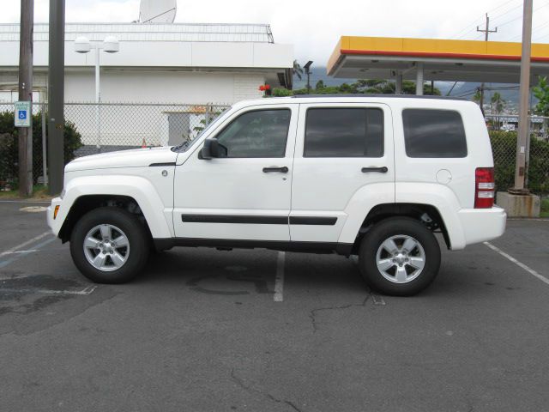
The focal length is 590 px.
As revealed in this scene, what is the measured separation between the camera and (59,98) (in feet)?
41.9

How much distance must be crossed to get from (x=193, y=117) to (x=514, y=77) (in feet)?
42.0

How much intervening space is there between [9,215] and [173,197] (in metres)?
6.15

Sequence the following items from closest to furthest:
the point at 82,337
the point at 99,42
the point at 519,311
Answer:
the point at 82,337, the point at 519,311, the point at 99,42

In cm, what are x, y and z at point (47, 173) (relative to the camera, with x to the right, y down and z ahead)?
(-543, -77, 1412)

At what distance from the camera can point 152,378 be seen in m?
4.16

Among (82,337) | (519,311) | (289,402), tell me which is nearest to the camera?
(289,402)

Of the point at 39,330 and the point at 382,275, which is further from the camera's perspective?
the point at 382,275

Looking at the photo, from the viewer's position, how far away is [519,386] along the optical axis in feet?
13.6

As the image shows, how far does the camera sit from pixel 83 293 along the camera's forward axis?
6.20m

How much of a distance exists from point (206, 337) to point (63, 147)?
31.0 feet

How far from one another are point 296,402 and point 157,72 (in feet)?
74.4

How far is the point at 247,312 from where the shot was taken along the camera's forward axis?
18.6 feet

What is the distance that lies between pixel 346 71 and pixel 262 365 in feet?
63.9

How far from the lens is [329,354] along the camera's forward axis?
15.3 feet

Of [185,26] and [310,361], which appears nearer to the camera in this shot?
[310,361]

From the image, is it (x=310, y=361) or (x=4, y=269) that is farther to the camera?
(x=4, y=269)

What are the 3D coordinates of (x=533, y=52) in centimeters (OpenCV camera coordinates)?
(812, -481, 1853)

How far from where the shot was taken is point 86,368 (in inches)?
169

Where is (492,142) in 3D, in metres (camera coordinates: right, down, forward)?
(4.82, -1.41, 13.05)

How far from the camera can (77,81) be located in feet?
83.0

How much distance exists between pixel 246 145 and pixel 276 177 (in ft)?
1.60

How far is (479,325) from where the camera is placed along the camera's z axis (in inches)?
215
